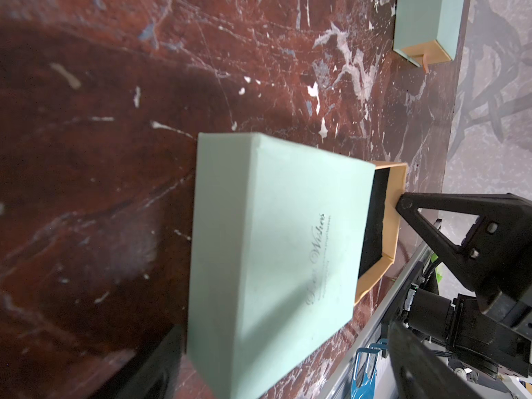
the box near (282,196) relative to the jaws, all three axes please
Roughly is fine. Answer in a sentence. Your fingertips get to the box near (282,196) if you move the hand 0.00 m left, 0.05 m up and 0.01 m forward.
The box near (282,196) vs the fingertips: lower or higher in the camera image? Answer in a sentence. The box near (282,196) is higher in the camera image.
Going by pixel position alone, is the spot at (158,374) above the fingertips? No.
